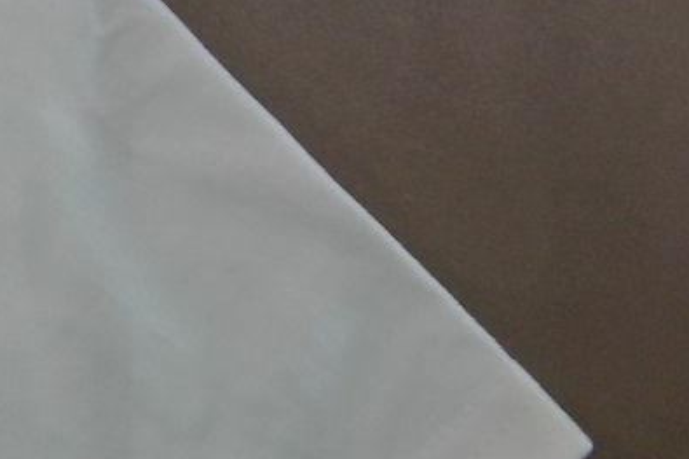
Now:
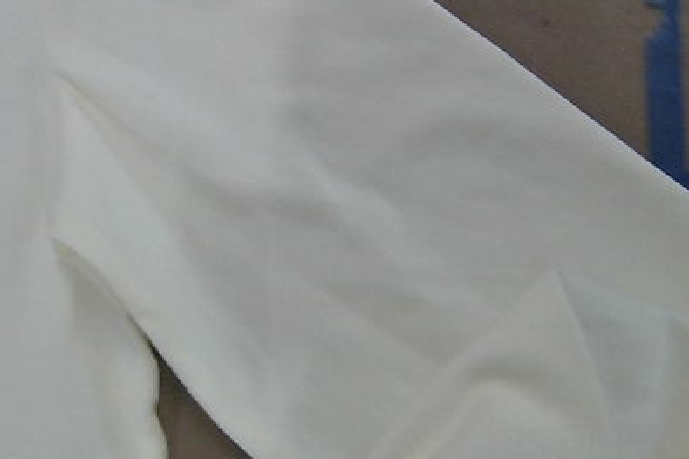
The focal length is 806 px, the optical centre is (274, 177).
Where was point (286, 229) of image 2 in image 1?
out of view
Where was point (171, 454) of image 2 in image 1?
out of view
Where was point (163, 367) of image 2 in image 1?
out of view
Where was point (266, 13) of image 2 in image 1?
out of view
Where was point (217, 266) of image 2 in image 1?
out of view
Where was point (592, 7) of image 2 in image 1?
out of view
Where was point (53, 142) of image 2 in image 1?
out of view
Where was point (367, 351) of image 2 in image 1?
out of view
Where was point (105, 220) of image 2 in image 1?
out of view
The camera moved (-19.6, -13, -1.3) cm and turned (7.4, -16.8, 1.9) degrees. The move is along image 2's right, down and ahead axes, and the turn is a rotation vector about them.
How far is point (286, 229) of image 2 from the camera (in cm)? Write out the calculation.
In image 1: out of view, so can't triangulate
Estimated depth ~ 26.7 cm
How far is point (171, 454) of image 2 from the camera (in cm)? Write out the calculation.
In image 1: out of view, so can't triangulate
Estimated depth ~ 26.5 cm
